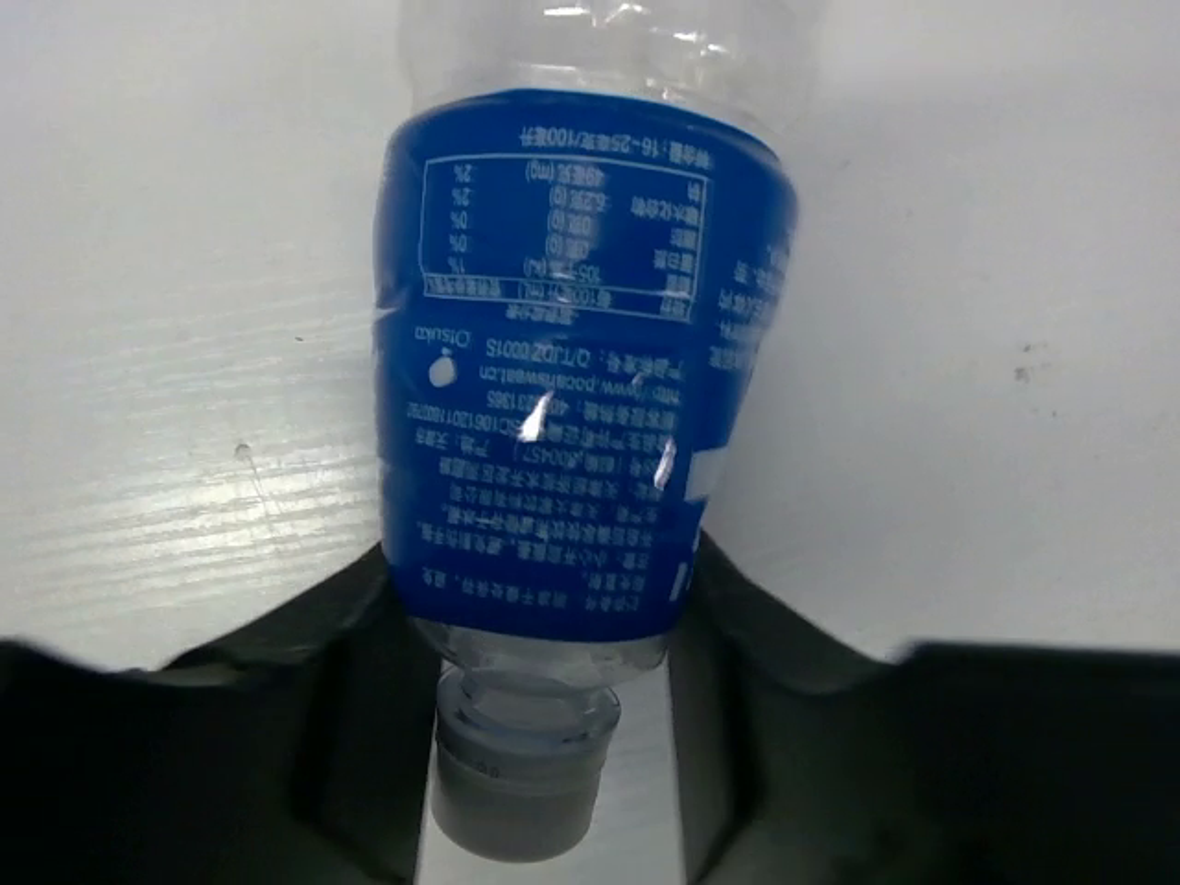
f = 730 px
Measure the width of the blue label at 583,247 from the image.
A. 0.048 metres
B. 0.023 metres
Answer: A
